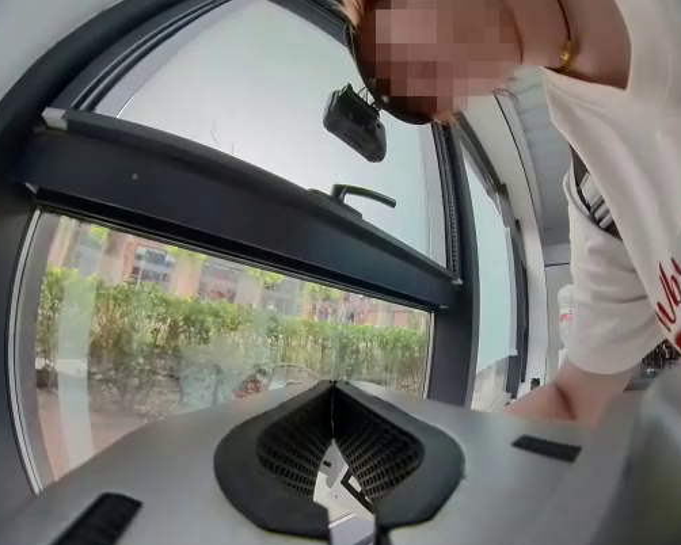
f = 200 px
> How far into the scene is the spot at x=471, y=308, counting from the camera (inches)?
19.9 in.
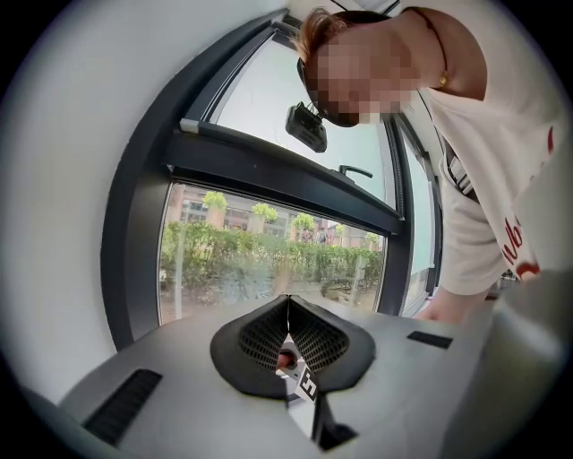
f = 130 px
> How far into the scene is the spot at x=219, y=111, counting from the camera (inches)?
9.5 in.
